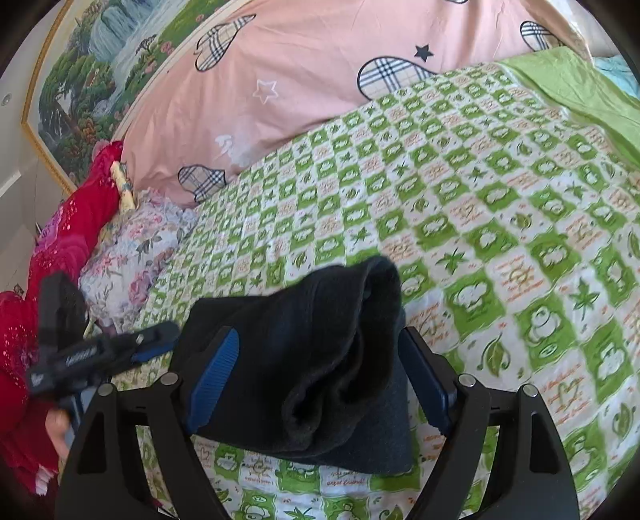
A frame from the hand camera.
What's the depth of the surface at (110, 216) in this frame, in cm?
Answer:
Roughly 59.9 centimetres from the viewpoint.
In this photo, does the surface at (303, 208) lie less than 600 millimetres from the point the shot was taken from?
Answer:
yes
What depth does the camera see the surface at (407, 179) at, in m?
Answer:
Depth: 0.305 metres.
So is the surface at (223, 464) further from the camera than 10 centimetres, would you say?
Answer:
yes
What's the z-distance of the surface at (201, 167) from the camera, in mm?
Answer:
The surface at (201, 167) sits about 572 millimetres away.
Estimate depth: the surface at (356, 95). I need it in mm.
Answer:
Close to 440 millimetres.
